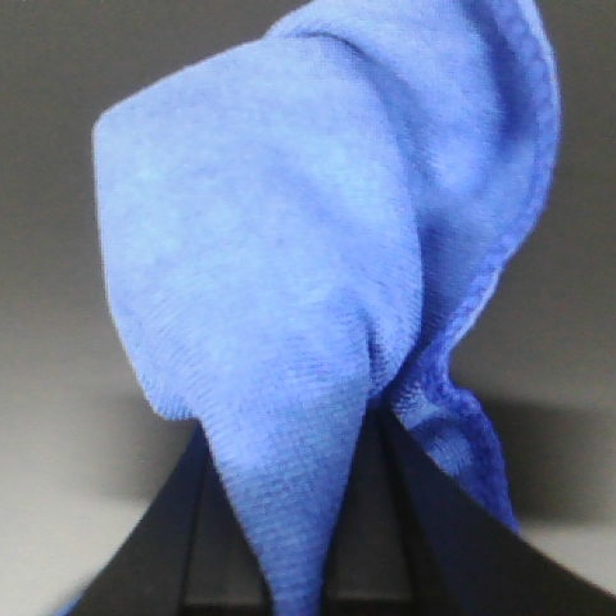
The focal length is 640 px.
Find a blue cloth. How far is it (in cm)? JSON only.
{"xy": [320, 195], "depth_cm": 10.8}
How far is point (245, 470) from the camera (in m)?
0.085
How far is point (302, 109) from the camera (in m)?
0.114
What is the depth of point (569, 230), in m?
0.140
